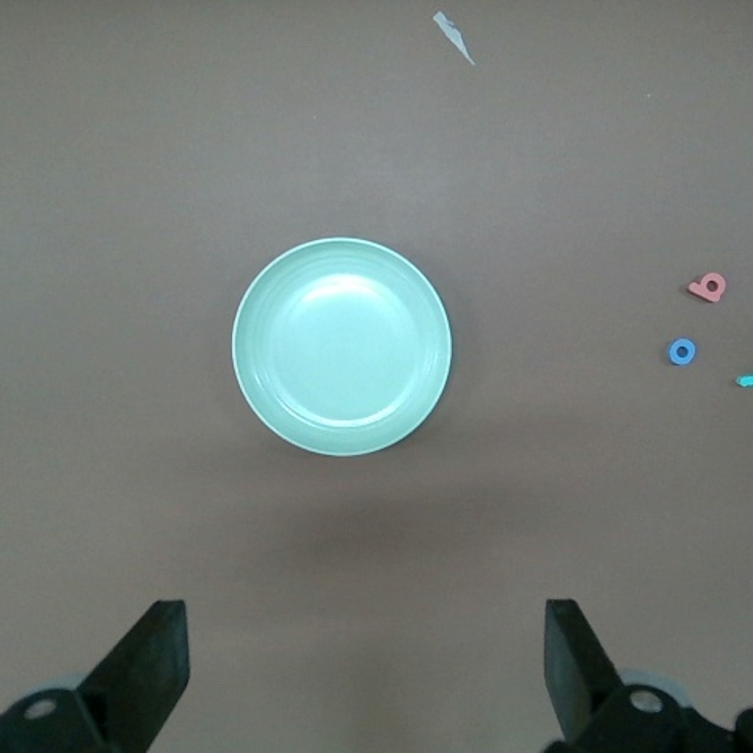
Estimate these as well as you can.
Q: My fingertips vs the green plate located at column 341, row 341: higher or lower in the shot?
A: Lower
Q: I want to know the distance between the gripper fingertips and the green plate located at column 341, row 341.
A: About 41.9 centimetres
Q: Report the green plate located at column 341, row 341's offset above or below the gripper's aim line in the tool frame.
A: Up: 6.6 centimetres
